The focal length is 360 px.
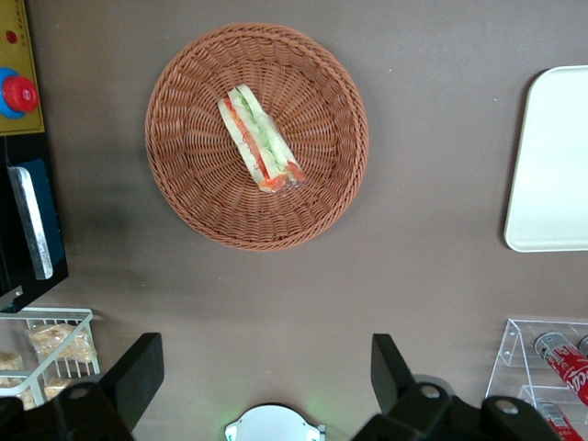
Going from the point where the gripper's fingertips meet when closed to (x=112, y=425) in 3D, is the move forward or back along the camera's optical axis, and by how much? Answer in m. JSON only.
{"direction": "back", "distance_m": 0.079}

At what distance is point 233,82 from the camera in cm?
47.9

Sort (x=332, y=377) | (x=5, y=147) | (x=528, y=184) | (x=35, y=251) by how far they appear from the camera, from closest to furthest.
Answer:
(x=5, y=147) < (x=35, y=251) < (x=528, y=184) < (x=332, y=377)

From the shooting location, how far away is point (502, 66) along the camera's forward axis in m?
0.470

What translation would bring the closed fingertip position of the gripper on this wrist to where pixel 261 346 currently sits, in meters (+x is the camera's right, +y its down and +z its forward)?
(-0.052, 0.169, 0.486)

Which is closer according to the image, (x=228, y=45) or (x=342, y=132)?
(x=228, y=45)

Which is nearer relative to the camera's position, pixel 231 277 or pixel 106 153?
pixel 106 153

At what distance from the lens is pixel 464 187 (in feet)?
1.739

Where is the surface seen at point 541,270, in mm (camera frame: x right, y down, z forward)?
(397, 73, 573)

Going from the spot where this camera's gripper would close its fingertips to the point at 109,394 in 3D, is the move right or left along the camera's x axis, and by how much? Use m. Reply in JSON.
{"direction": "left", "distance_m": 0.047}

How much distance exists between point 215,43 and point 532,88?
417mm

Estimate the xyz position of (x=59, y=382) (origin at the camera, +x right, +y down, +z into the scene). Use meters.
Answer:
(-0.443, 0.294, 0.661)

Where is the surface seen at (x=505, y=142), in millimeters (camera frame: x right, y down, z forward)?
(298, -117, 504)

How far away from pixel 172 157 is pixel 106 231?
189 millimetres

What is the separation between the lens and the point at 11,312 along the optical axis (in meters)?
0.463

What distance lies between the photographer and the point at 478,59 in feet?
1.535

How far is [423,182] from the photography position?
0.530 m

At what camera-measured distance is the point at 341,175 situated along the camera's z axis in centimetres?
49.7

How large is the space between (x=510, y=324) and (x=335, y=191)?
1.307ft

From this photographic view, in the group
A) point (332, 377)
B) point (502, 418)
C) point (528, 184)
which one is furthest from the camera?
point (332, 377)

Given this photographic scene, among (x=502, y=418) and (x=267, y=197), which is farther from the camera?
(x=267, y=197)

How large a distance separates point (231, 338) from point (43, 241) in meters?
0.335

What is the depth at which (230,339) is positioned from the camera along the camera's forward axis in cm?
64.6

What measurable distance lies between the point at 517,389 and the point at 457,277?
278 millimetres

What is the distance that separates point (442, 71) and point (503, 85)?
0.085m

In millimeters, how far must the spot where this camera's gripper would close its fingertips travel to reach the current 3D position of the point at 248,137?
317

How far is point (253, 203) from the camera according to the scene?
540mm
